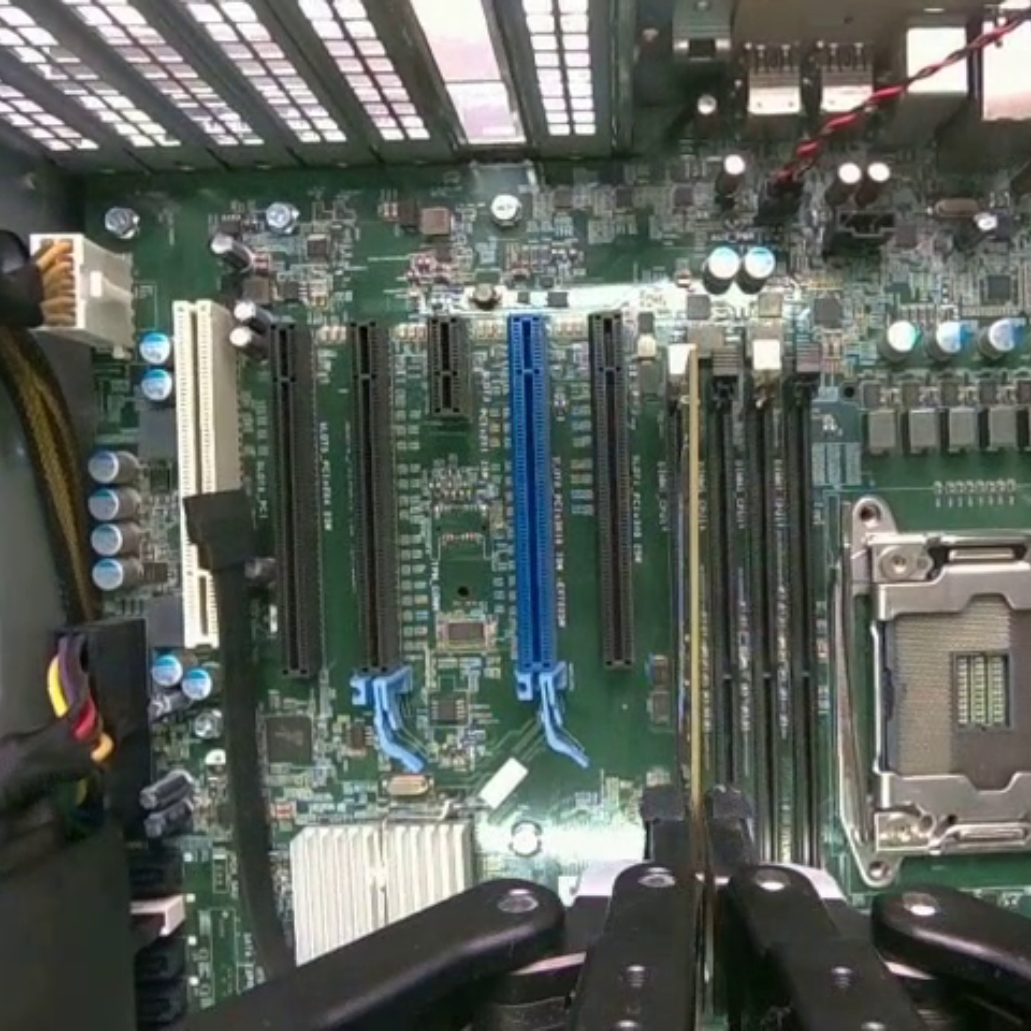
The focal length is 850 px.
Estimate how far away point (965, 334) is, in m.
0.225
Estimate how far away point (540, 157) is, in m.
0.223
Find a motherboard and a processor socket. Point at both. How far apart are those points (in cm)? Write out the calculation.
Motherboard: pixel (664, 471), depth ≈ 22.5 cm
Processor socket: pixel (978, 720), depth ≈ 22.5 cm
Offset in the image plane ≈ 10.7 cm
Depth offset = 22.5 - 22.5 = 0.0 cm
Distance = √(offset in the image plane² + depth offset²) = √(10.7² + 0.0²) = 10.7 cm
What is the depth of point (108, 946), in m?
0.193
